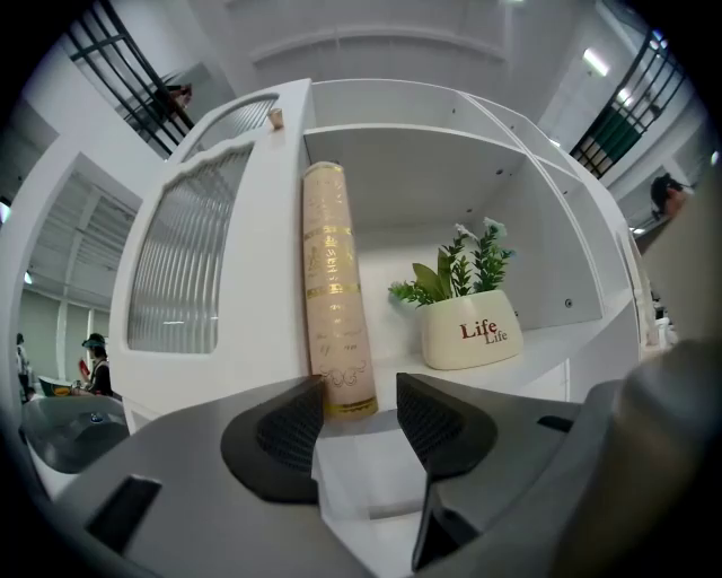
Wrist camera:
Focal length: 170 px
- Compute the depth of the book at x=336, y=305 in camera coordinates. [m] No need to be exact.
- 0.11 metres
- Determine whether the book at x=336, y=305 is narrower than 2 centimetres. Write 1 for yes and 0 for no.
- 0
